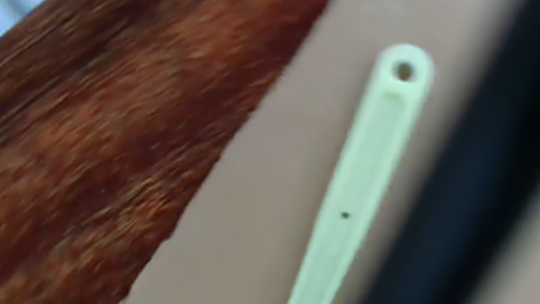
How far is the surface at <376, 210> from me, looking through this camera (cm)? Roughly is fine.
34 cm
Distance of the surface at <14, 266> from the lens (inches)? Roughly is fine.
14 in
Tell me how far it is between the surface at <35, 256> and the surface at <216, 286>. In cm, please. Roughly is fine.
8 cm
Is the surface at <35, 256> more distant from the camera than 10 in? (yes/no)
Yes
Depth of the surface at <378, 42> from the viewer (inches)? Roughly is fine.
14 in
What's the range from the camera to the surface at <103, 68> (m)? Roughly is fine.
0.35 m
